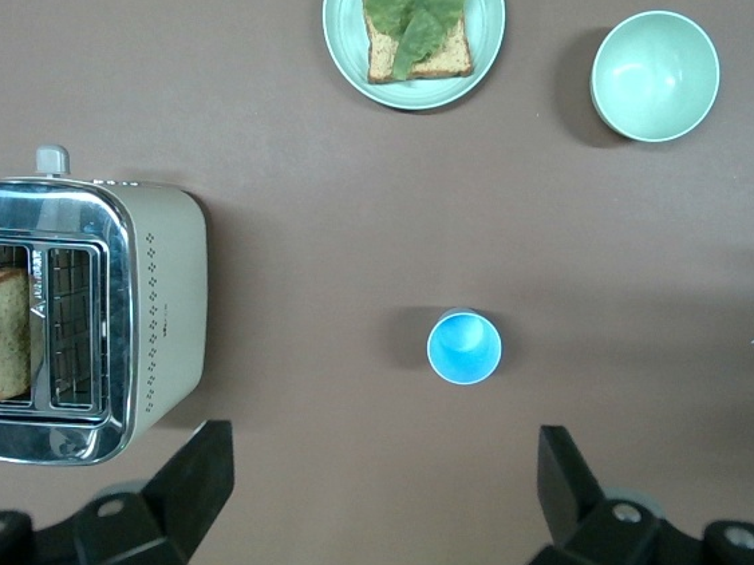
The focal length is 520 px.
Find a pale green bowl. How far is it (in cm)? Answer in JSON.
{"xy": [654, 76], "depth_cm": 58.1}
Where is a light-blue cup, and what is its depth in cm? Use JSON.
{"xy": [464, 344], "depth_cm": 61.1}
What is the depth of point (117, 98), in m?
0.59
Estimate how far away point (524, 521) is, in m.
0.65
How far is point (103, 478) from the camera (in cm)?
64.1
